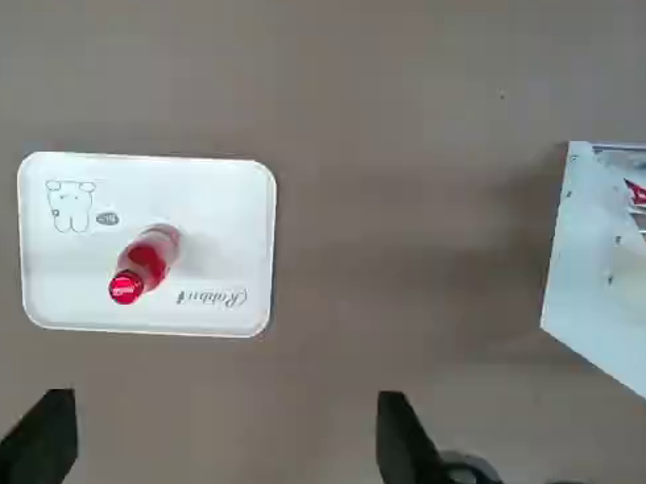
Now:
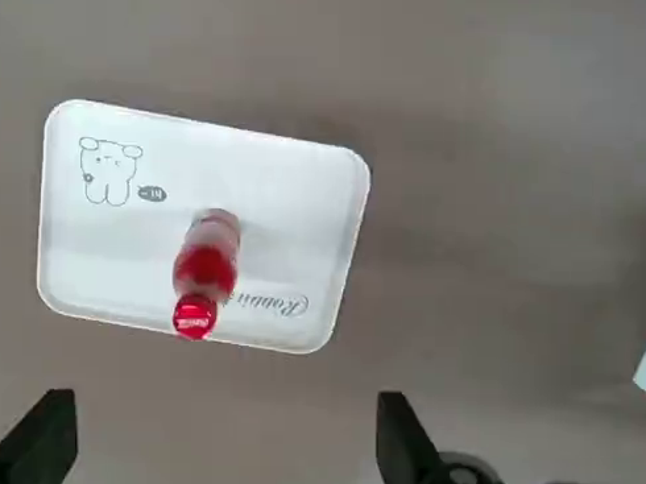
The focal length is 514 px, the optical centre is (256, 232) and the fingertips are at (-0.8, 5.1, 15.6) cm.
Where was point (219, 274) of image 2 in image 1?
[151, 261]
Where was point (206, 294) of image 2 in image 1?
[136, 272]
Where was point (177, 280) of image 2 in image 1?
[117, 267]
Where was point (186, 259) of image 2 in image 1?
[125, 253]
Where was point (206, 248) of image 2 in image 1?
[142, 246]
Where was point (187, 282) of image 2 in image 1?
[123, 265]
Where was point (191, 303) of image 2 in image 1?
[122, 276]
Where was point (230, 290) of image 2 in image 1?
[161, 273]
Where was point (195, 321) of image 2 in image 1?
[125, 289]
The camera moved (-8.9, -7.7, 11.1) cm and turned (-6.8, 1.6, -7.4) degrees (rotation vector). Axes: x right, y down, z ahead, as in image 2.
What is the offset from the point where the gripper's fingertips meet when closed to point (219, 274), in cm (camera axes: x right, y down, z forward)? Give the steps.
Match in image 1: (151, 261)
Lens distortion: small
Corrected for the turn = (151, 261) rotated by (6.8, -1.6, 7.4) degrees = (137, 185)
Parallax in y = 185 - 274 = -89 px
Pixels from centre = 185 - 232 = -47 px
Depth = (focal length * move down - pixels from centre * move ahead) / parallax = (514 * (-7.7) - (-47) * 11.1) / (-89) = (-3957.8 - (-521.7)) / (-89) = -3436.1 / (-89) = 38.6 cm
Right of the camera = (x - centre x) * depth / focal length = (219 - 256) * 38.6 / 514 = -2.8 cm
Down from the camera = (y - centre y) * depth / focal length = (274 - 232) * 38.6 / 514 = 3.2 cm
Offset = (right, down, depth) - fingertips = (-2.8, 3.2, 38.6) - (-0.8, 5.1, 15.6) = (-2.0, -1.9, 23.0) cm
If I closed now, would that point be between the fingertips? no
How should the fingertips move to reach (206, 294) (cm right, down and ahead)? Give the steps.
Match in image 1: (136, 272)
Lens distortion: small
Corrected for the turn = (136, 272) rotated by (6.8, -1.6, 7.4) degrees = (121, 194)
Parallax in y = 194 - 294 = -100 px
Pixels from centre = 194 - 232 = -38 px
Depth = (focal length * move down - pixels from centre * move ahead) / parallax = (514 * (-7.7) - (-38) * 11.1) / (-100) = (-3957.8 - (-421.8)) / (-100) = -3536 / (-100) = 35.4 cm
Right of the camera = (x - centre x) * depth / focal length = (206 - 256) * 35.4 / 514 = -3.4 cm
Down from the camera = (y - centre y) * depth / focal length = (294 - 232) * 35.4 / 514 = 4.3 cm
Offset = (right, down, depth) - fingertips = (-3.4, 4.3, 35.4) - (-0.8, 5.1, 15.6) = (-2.6, -0.8, 19.8) cm
If I closed now, would that point be between the fingertips? no
